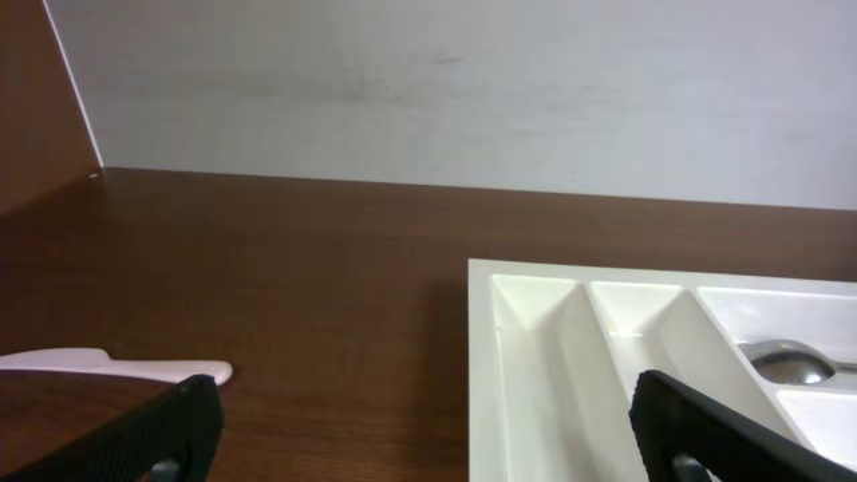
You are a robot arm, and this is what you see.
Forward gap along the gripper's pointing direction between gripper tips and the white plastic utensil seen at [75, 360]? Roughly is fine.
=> Around 18cm forward.
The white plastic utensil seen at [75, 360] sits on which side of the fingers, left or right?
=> Left, judging by the image.
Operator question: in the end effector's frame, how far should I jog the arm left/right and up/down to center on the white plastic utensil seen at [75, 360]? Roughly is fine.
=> It's 26cm left and 15cm down in the gripper's frame.
